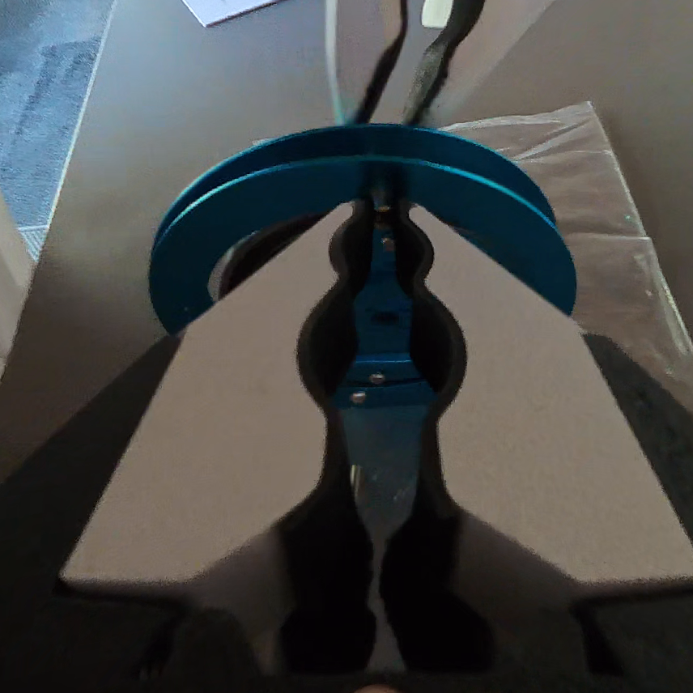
From the viewpoint, the surface at x=61, y=312 is farther than the surface at x=216, y=564 by approximately 0.226 m.
The surface at x=393, y=13 lies at roughly 0.141 m from the camera.
Depth comparison of the surface at x=559, y=639 and the surface at x=546, y=397: the farther is the surface at x=546, y=397.
In this image, the depth of the surface at x=10, y=657 is roughly 0.063 m.
The surface at x=505, y=297 sits 0.102 m from the camera.
The straight-line distance between the surface at x=393, y=13 and the surface at x=10, y=657 is 0.135 m.
The surface at x=559, y=639 and the surface at x=546, y=397 are 0.032 m apart.
